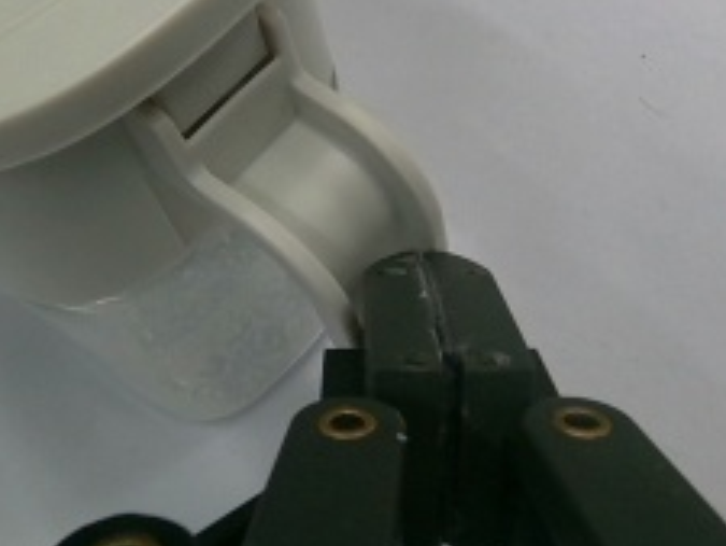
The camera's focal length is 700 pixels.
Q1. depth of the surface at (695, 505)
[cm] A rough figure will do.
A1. 6 centimeters

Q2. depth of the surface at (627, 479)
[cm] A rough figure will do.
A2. 6 centimeters

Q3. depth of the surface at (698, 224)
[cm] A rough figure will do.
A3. 18 centimeters

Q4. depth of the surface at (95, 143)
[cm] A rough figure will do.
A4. 9 centimeters

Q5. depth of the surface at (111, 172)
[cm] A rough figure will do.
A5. 9 centimeters

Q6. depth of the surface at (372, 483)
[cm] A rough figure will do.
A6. 6 centimeters

